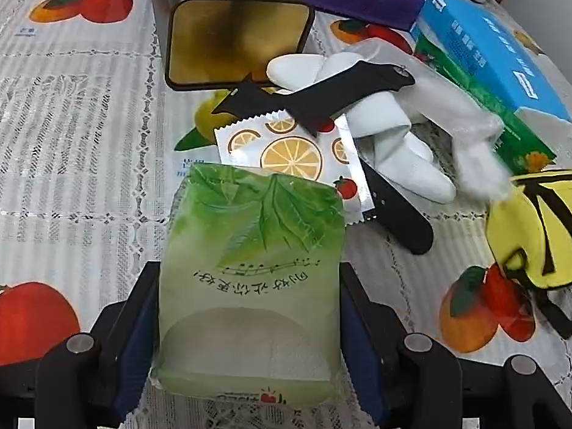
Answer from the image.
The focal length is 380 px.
(1) how far away is the green tissue pack from the camera in this shot
A) 15.5 centimetres
B) 9.9 centimetres
Solution: B) 9.9 centimetres
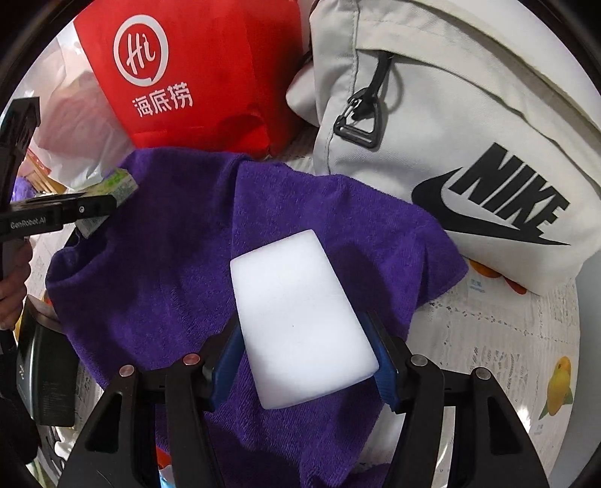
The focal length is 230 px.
(2) how far away is the white sponge from the camera in this shot
A) 17.7 centimetres
B) 9.3 centimetres
Solution: B) 9.3 centimetres
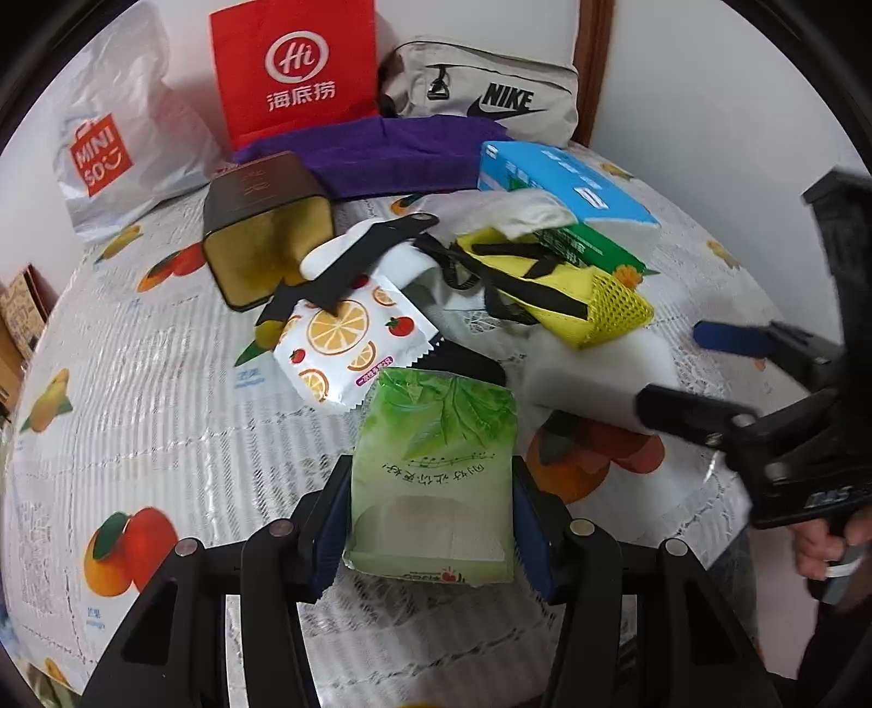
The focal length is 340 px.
(3) how far away is the grey Nike bag from the camera in this shot
A) 36.5 centimetres
B) 58.9 centimetres
Solution: A) 36.5 centimetres
